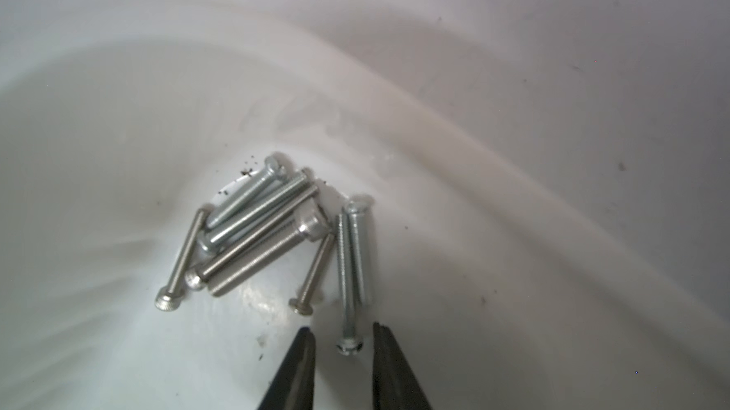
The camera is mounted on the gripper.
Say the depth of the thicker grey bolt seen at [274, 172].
That's 9.7 centimeters.

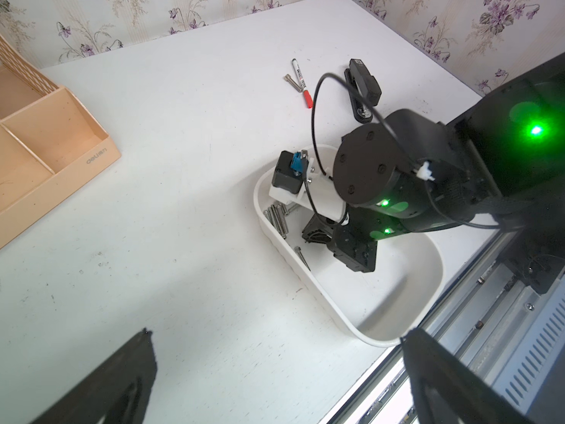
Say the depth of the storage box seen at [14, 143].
That's 32.7 centimeters.

